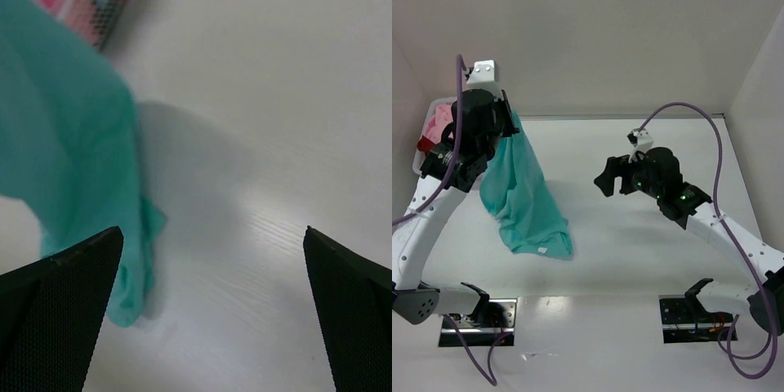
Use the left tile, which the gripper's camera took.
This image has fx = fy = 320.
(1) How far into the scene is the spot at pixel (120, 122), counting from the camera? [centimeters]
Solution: 43.6 cm
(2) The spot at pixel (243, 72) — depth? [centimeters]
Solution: 41.5 cm
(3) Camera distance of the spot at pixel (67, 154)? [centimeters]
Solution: 40.0 cm
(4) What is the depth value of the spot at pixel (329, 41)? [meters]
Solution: 0.371 m
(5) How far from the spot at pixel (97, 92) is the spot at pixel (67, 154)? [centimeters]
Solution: 8.3 cm
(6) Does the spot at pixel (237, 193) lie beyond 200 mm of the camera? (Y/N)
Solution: Y
